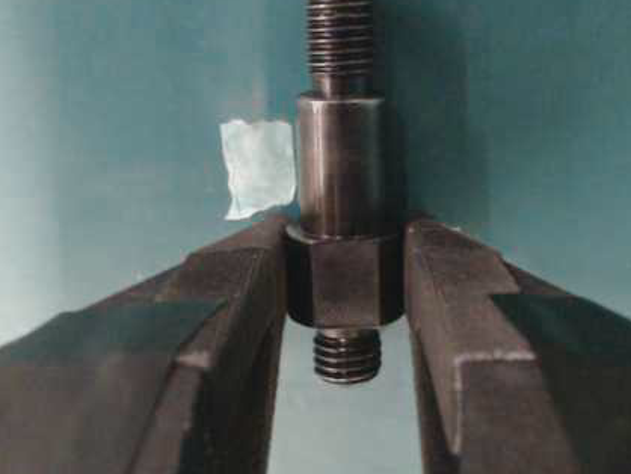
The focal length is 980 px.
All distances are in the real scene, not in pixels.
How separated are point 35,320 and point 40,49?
50mm

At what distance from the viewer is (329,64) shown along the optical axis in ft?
0.519

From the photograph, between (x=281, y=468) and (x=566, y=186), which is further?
(x=281, y=468)

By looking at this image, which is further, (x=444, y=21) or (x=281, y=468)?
(x=281, y=468)

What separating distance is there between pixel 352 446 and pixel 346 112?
7.0cm

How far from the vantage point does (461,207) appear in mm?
174

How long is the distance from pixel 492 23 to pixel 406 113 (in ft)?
0.069

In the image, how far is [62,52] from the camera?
16.6 cm

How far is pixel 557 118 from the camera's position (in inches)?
6.63

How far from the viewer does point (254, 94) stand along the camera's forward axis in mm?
168

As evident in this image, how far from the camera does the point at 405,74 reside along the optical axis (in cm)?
16.6

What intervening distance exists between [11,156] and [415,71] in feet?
0.235

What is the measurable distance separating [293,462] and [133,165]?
6.6 cm

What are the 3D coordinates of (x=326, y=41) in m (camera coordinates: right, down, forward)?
(0.002, -0.032, 0.158)

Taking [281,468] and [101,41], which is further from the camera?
[281,468]

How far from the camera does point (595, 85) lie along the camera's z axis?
0.546ft

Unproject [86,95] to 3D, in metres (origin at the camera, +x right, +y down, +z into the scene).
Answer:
(-0.039, -0.024, 0.169)

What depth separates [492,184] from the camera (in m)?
0.173

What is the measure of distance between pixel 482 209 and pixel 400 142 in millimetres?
19

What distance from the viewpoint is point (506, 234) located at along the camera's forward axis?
176 millimetres

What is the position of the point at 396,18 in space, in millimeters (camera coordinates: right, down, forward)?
(14, -37, 163)
